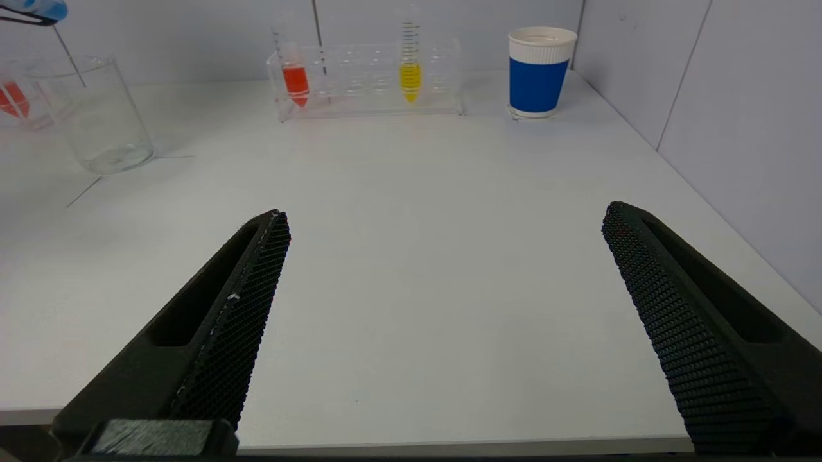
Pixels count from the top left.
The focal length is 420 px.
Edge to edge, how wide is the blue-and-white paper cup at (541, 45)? 6.2 cm
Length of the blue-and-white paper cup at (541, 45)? 10.7 cm
